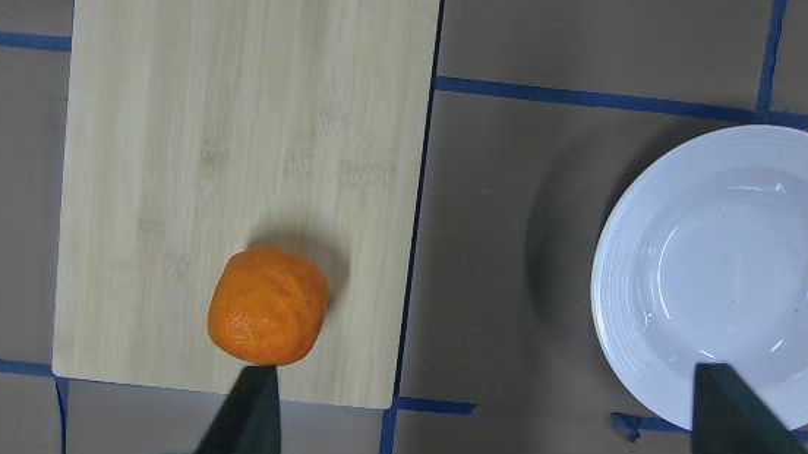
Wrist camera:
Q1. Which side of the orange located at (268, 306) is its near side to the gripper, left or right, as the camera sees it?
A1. Right.

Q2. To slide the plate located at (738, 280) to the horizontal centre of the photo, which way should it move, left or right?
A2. Left.

